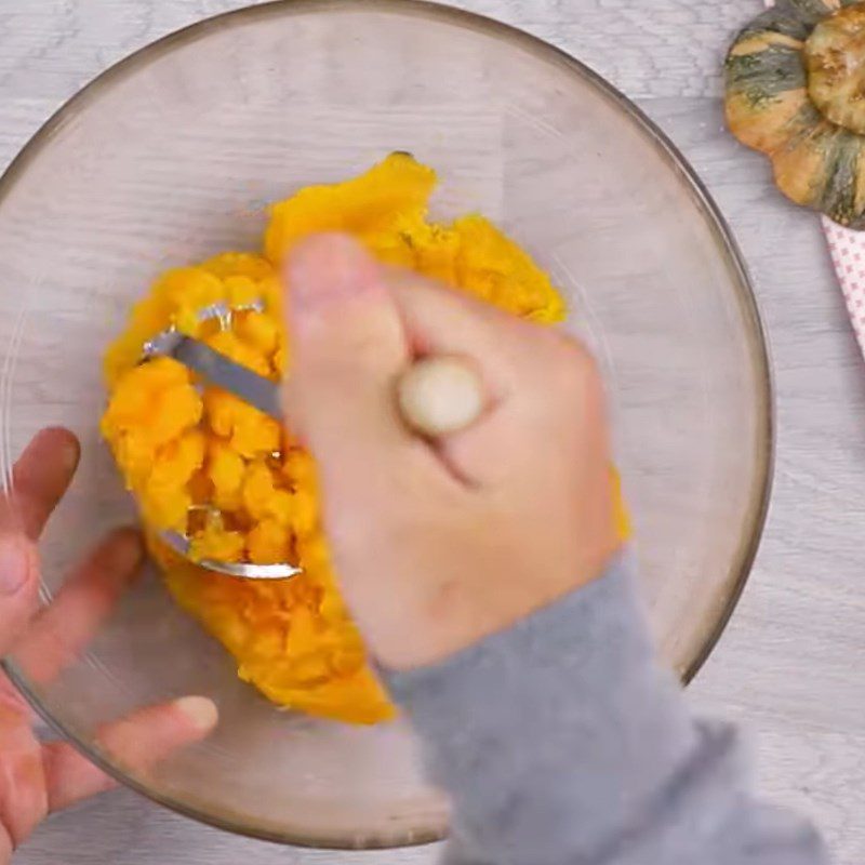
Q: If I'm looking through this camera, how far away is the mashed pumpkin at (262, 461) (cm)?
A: 63.1 centimetres
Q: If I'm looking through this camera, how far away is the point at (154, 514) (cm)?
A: 64.3 centimetres
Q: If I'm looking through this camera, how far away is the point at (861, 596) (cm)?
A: 69.8 centimetres
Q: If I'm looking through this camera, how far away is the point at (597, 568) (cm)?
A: 47.6 centimetres
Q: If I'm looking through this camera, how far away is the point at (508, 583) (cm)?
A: 46.3 centimetres
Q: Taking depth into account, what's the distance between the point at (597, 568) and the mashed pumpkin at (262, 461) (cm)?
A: 18.3 centimetres
